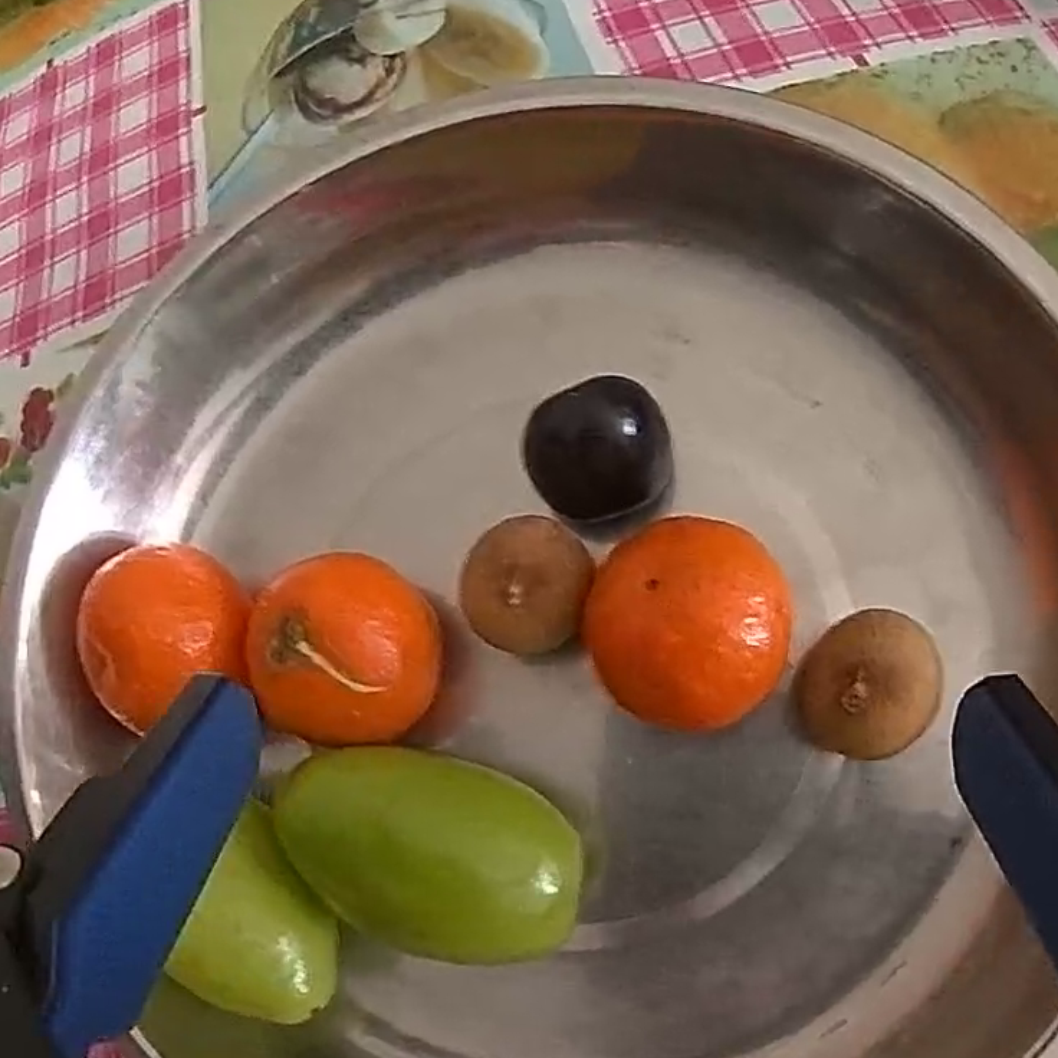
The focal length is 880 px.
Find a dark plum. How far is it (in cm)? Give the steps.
Location: (600, 457)
Edges: (528, 473), (667, 427)
Apparent size = √((667 - 528)² + (473 - 427)²) = 146 px
Physical size ≈ 2.8 cm
Depth = focal length × physical size / apparent size = 880 × 2.8 / 146 = 16.9 cm
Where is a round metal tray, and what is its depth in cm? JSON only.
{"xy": [799, 1004], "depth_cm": 14.0}
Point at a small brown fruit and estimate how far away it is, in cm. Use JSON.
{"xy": [871, 672], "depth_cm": 14.1}
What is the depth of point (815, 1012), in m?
0.139
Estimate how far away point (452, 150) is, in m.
0.184
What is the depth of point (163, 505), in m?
0.183
